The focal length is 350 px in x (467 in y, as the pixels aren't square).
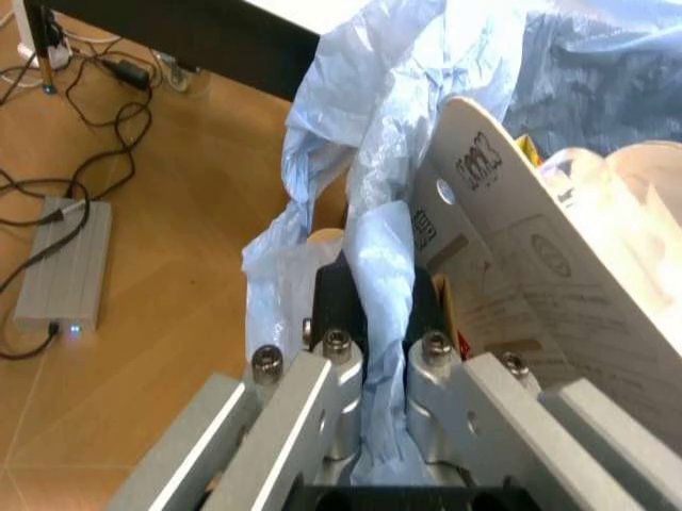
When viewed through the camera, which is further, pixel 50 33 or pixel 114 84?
pixel 114 84

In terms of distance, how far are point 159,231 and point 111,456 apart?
43.3 centimetres

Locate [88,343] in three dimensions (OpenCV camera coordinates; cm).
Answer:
(-54.9, 14.2, 75.4)

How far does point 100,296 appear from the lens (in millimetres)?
807

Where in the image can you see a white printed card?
(533, 287)

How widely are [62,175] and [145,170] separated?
0.639ft

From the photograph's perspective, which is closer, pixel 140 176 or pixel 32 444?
pixel 32 444

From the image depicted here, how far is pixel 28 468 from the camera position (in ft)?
2.062

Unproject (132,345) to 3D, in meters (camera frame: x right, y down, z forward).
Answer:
(-0.471, 0.151, 0.786)

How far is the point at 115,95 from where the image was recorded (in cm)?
108.7

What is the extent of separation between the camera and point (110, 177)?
0.953 metres

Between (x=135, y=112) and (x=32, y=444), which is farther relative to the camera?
(x=135, y=112)

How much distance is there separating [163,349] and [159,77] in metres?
0.771

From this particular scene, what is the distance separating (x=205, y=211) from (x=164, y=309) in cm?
26.4

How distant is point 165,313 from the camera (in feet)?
2.771

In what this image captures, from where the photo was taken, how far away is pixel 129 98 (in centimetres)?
110.2

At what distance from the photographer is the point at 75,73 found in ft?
3.487

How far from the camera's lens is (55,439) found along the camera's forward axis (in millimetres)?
661
